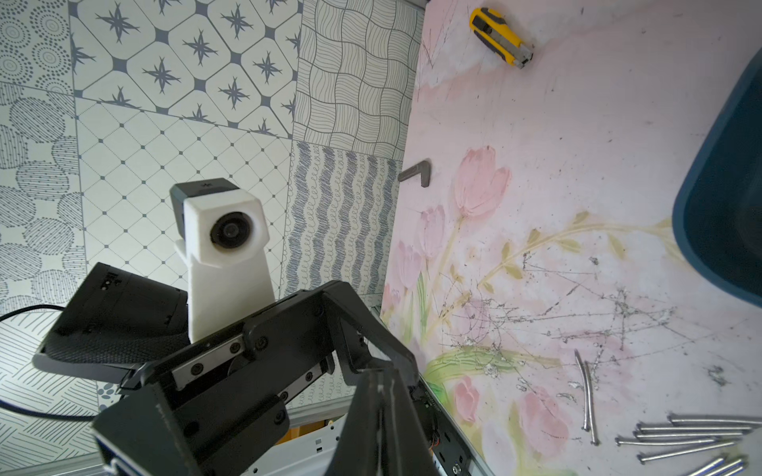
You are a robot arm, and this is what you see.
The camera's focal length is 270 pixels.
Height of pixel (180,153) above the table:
0.451m
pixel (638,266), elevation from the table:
0.000m
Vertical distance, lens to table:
0.328m
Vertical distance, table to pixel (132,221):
0.527m
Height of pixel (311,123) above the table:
0.214m
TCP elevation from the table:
0.285m
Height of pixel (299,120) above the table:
0.240m
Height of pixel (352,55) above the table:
0.136m
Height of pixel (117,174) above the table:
0.543m
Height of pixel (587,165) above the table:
0.000m
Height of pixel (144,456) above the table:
0.359m
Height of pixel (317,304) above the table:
0.285m
